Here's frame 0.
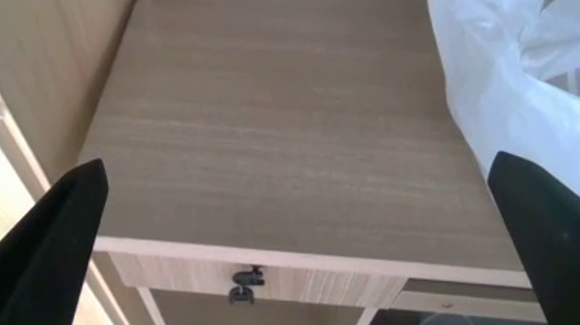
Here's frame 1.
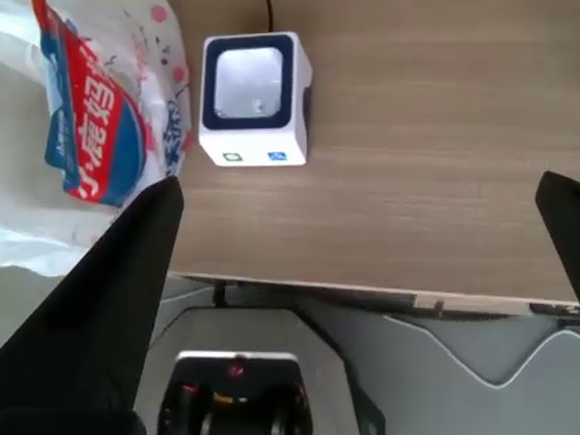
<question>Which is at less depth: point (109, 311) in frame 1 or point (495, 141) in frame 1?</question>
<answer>Point (109, 311) in frame 1</answer>
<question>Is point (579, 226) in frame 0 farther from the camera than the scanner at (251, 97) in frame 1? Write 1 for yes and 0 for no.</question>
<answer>0</answer>
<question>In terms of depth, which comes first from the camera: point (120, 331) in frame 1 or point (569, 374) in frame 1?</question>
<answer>Point (120, 331) in frame 1</answer>
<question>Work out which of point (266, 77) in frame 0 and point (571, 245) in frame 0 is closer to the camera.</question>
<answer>Point (571, 245) in frame 0</answer>
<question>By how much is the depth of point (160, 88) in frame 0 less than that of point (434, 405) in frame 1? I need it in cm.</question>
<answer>50.6 cm</answer>
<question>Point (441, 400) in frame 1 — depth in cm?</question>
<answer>100.2 cm</answer>
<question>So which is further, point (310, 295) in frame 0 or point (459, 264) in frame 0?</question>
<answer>Point (310, 295) in frame 0</answer>
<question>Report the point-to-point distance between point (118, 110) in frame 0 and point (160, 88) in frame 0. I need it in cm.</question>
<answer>4.8 cm</answer>
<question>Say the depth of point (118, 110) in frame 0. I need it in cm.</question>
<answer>47.5 cm</answer>
